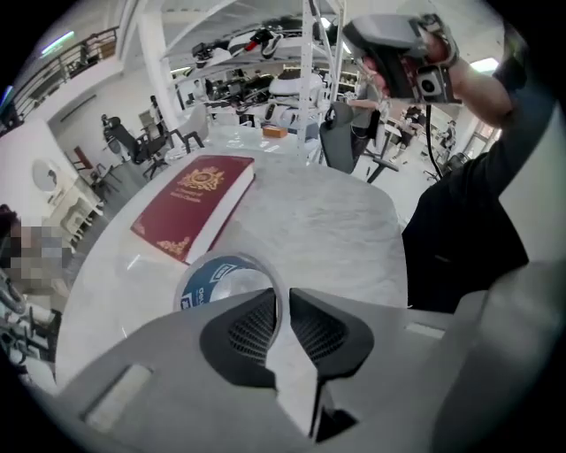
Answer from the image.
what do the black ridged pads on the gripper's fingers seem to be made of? they look like they're made of rubber or soft plastic.
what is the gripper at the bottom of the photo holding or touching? looks like the edge of a roll of tape
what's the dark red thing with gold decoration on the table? it's a thick hardcover book.
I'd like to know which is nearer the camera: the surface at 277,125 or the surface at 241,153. surface at 241,153
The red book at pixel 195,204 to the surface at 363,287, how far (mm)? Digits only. 289
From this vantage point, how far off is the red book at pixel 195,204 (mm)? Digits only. 192
